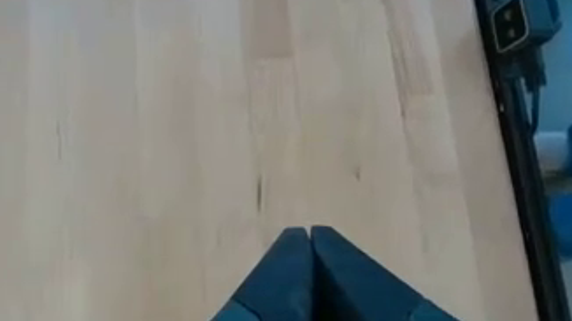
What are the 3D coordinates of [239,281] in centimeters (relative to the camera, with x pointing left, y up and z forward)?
(3.9, -9.9, 46.8)

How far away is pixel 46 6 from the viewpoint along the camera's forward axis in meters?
0.492

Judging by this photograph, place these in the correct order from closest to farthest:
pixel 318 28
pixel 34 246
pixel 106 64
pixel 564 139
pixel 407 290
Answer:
pixel 407 290, pixel 34 246, pixel 106 64, pixel 318 28, pixel 564 139

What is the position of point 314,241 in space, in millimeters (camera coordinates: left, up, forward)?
(-5, -14, 99)

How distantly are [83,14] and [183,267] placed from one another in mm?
241

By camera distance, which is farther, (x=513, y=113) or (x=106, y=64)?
(x=513, y=113)

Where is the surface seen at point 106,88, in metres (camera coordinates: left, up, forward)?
(0.157, 0.063, 0.485)

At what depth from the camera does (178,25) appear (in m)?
0.511

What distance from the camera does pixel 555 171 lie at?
1315mm

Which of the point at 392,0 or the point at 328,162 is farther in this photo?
the point at 392,0

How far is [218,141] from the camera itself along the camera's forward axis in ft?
1.614

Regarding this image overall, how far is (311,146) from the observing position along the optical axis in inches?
19.95

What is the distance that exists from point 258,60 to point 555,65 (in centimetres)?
130.6

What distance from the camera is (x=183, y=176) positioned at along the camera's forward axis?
1.572ft

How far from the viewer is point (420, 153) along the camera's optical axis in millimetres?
525

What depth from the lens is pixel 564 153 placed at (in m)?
1.289

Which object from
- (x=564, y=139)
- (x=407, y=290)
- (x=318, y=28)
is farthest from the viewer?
(x=564, y=139)

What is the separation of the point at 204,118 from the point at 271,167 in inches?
2.85

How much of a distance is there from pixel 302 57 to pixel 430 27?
0.437 feet

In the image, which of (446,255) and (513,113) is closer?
(446,255)

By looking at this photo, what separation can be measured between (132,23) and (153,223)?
7.16 inches

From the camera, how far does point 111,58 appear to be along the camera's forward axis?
492 mm

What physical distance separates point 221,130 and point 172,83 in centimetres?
6.1
